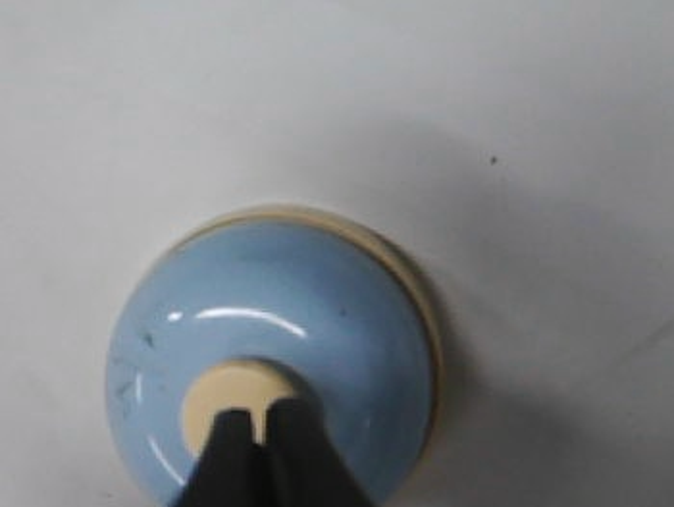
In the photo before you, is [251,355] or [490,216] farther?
[490,216]

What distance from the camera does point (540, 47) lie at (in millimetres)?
184

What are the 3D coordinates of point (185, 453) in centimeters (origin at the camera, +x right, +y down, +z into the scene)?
(-2.5, 3.3, 15.7)

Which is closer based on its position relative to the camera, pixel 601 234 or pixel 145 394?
pixel 145 394

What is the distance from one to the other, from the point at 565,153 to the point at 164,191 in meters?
0.08

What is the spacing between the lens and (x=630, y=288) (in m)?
0.19

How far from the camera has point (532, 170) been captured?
7.33 inches

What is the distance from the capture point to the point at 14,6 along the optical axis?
0.19 metres

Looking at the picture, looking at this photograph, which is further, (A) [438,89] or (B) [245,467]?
(A) [438,89]

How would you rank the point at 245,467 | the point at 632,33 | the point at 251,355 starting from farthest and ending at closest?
the point at 632,33 → the point at 251,355 → the point at 245,467

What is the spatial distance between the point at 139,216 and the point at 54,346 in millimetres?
33

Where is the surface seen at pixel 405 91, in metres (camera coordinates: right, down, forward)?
(0.013, -0.032, 0.186)

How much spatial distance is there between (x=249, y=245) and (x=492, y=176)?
54 millimetres

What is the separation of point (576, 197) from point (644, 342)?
3.0cm

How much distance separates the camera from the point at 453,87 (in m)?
0.19

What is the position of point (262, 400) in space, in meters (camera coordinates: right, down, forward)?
(-0.012, 0.023, 0.149)

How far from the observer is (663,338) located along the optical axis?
0.19 meters

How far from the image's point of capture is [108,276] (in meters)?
0.19

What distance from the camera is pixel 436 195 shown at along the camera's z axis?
18.8 centimetres

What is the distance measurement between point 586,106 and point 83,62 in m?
0.10

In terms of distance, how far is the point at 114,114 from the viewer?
0.622 feet

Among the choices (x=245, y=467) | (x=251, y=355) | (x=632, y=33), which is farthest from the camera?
(x=632, y=33)

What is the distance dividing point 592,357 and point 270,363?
7.0 cm
